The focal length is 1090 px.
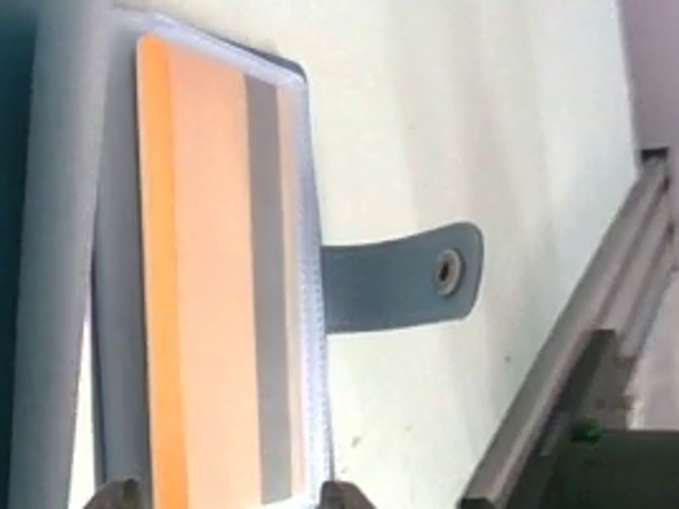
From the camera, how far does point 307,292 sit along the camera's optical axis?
0.783ft

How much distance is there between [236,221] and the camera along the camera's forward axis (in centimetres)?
21.1

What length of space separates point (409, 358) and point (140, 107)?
15.2 cm

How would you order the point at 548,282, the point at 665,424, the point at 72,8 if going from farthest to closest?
the point at 665,424 > the point at 548,282 > the point at 72,8

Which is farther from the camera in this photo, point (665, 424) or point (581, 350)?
point (665, 424)

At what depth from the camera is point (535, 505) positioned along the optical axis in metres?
0.383

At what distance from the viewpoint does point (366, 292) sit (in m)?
0.249

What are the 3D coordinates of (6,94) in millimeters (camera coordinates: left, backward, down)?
(51, -165, -24)

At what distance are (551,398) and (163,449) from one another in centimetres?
27.5

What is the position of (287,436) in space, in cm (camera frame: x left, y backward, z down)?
(1.1, -22.3, 3.8)

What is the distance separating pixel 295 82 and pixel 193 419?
0.273 ft

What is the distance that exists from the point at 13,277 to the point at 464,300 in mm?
108

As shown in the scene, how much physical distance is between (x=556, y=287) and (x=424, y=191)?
0.149 metres

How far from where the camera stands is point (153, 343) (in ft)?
0.605

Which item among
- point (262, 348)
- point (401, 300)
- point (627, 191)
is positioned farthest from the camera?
point (627, 191)

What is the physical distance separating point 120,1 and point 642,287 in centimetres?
45.6

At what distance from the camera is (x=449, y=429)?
0.343 m

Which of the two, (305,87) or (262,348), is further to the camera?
(305,87)

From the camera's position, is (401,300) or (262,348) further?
(401,300)

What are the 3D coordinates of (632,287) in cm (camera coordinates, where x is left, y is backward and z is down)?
(-15.0, -58.1, 1.9)

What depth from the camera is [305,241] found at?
0.784ft

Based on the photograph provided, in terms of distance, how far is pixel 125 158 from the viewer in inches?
7.22

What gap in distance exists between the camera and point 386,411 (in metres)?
0.301
